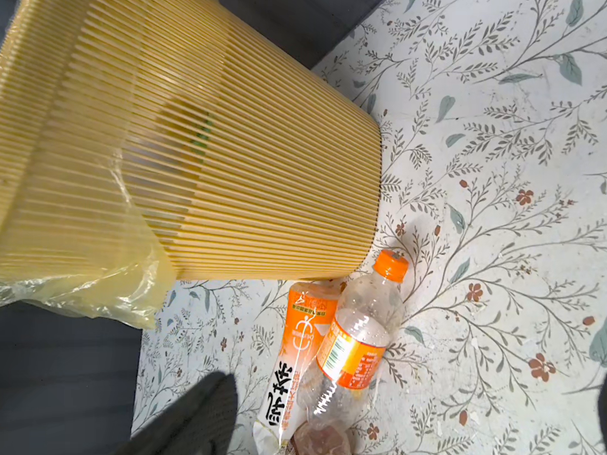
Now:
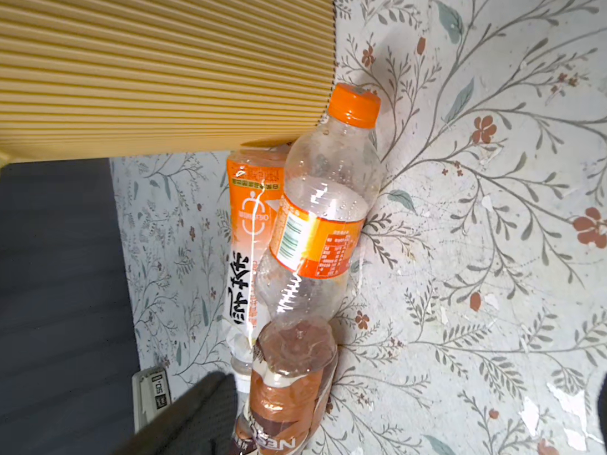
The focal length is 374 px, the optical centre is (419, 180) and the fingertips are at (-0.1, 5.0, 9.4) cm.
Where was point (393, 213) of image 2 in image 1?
[407, 343]
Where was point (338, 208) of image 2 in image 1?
[372, 335]
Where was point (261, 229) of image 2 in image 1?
[306, 346]
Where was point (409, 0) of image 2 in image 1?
[432, 200]
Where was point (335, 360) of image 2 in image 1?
out of view
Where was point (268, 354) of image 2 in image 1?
[300, 450]
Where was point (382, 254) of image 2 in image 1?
[395, 376]
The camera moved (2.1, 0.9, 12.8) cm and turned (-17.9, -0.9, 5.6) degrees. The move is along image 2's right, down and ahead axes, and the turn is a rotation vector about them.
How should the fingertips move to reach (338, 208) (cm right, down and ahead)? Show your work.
Same point in image 1: (372, 335)
Lens distortion: small
Corrected for the turn = (372, 335) rotated by (17.9, 0.9, -5.6) degrees = (390, 213)
Shift in x = 390 - 338 = 52 px
Pixels from centre = 390 - 419 = -29 px
Depth = (focal length * move right - pixels from centre * move ahead) / shift = (374 * 2.1 - (-29) * 12.8) / 52 = (785.4 - (-371.2)) / 52 = 1156.6 / 52 = 22.2 cm
Right of the camera = (x - centre x) * depth / focal length = (338 - 419) * 22.2 / 374 = -4.8 cm
Down from the camera = (y - centre y) * depth / focal length = (208 - 180) * 22.2 / 374 = 1.7 cm
Offset = (right, down, depth) - fingertips = (-4.8, 1.7, 22.2) - (-0.1, 5.0, 9.4) = (-4.7, -3.3, 12.8) cm
Between the fingers? no
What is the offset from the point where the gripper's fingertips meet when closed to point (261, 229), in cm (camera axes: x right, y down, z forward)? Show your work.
Same point in image 1: (306, 346)
Lens distortion: small
Corrected for the turn = (306, 346) rotated by (17.9, 0.9, -5.6) degrees = (331, 228)
Shift in x = 331 - 261 = 70 px
Pixels from centre = 331 - 419 = -88 px
Depth = (focal length * move right - pixels from centre * move ahead) / shift = (374 * 2.1 - (-88) * 12.8) / 70 = (785.4 - (-1126.4)) / 70 = 1911.8 / 70 = 27.3 cm
Right of the camera: about -11.6 cm
Down from the camera: about 3.4 cm
Offset = (right, down, depth) - fingertips = (-11.6, 3.4, 27.3) - (-0.1, 5.0, 9.4) = (-11.5, -1.6, 17.9) cm
Between the fingers? no
